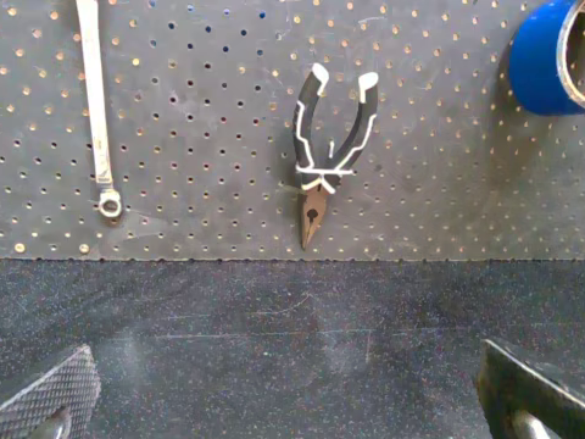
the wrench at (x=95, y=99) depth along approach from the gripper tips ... 8.7 in.
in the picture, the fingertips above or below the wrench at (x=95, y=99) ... Below.
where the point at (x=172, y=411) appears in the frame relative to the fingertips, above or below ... Below.
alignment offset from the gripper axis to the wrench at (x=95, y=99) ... 5.9 in left; 0.9 in up.
